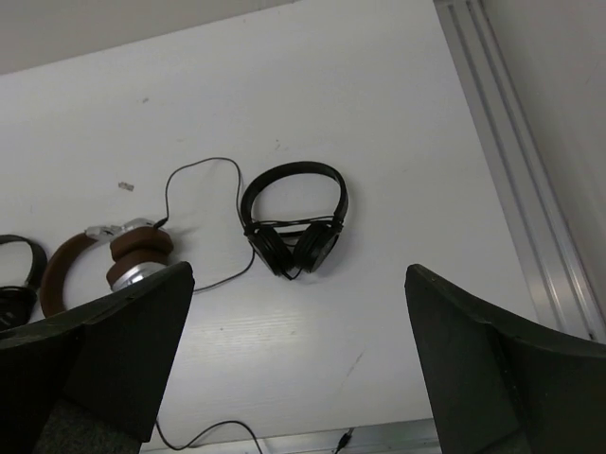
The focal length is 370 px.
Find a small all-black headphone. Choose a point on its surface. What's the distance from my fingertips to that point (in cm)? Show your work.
Where the fingertips would meet: pixel (296, 272), depth ≈ 14.9 cm
Small all-black headphone: pixel (316, 241), depth ≈ 45.8 cm
Forward = object depth − fingertip depth = 45.8 − 14.9 = 30.9 cm
Right of the fingertips ≈ 1.2 cm
Down from the fingertips ≈ 0.2 cm
Distance = √(forward² + right² + down²) = √(30.9² + 1.2² + 0.2²) = 30.9 cm
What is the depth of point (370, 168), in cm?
54.3
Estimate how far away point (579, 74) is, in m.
0.446
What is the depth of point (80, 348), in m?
0.078
